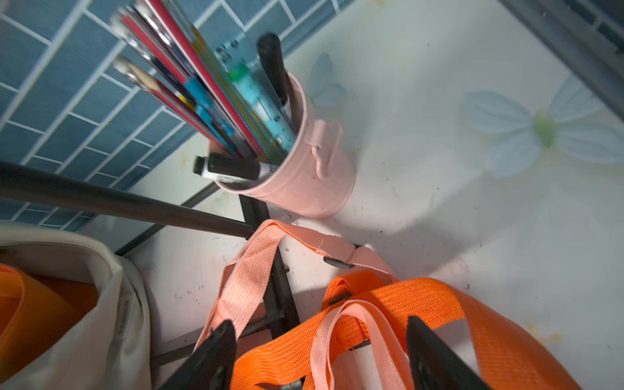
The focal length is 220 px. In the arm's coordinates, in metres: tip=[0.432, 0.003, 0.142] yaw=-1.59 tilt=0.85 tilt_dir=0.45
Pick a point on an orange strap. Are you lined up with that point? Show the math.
Orange strap: at (388, 297)
Spot straight below the gripper: (366, 302)
Error right in the picture ~ 0.016 m
Error up in the picture ~ 0.003 m
Picture right, in the arm's axes = (cos(yaw), sin(yaw)) = (cos(-1.59), sin(-1.59)) = (-0.019, -1.000)
Picture up, in the arm's axes = (-sin(yaw), cos(yaw)) = (1.000, -0.019)
Move = error right * picture right + error up * picture up = 0.016 * (-0.019, -1.000) + 0.003 * (1.000, -0.019) = (0.003, -0.016) m
New position = tip + move = (0.432, 0.003) + (0.003, -0.016) = (0.435, -0.013) m
Distance to move = sqrt(0.003**2 + (-0.016)**2) = 0.016 m
Lined up (within 0.02 m)? 0.016 < 0.02, so yes
